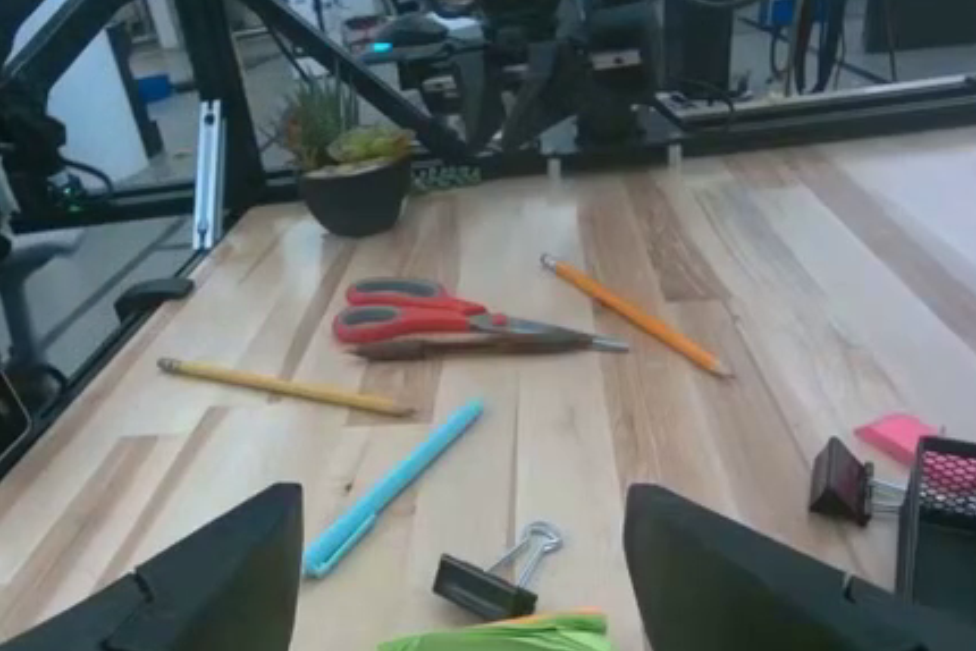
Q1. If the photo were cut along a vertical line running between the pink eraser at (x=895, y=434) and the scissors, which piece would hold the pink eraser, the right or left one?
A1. right

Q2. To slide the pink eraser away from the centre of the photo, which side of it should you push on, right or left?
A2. left

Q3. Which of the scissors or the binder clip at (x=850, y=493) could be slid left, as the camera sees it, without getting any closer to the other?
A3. the scissors

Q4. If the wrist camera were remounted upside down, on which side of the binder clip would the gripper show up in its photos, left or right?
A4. right

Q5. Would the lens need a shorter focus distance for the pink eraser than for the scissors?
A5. yes

